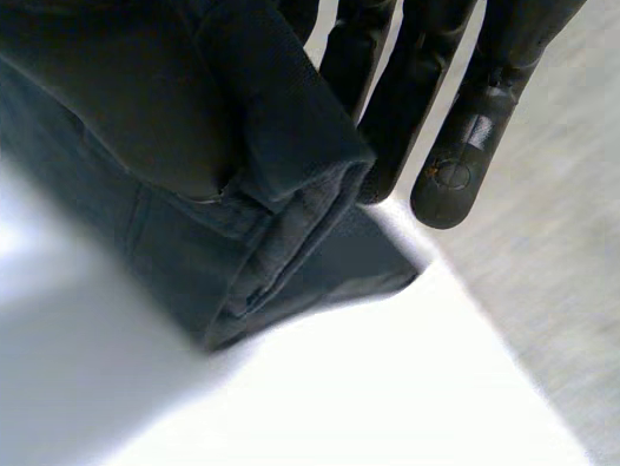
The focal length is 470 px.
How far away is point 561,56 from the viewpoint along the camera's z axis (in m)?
0.466

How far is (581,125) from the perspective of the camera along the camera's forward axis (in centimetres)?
46.7

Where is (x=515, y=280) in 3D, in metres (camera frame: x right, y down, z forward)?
(0.227, 0.052, 0.518)

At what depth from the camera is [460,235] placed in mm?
538

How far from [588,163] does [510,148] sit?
0.245 feet

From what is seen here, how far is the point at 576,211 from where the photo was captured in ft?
1.580

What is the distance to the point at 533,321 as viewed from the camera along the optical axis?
20.34 inches

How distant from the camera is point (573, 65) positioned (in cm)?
46.3

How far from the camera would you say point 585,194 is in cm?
47.5

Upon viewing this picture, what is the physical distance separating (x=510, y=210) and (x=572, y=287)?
0.101 m

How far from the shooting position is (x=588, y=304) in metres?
0.491

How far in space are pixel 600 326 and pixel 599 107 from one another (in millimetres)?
223

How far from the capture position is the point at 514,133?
49.5 centimetres

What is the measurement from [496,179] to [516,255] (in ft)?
0.281

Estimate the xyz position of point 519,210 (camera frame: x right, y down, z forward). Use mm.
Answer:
(225, -24, 504)

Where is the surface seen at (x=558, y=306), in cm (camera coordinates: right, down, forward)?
(26.5, 7.8, 50.3)
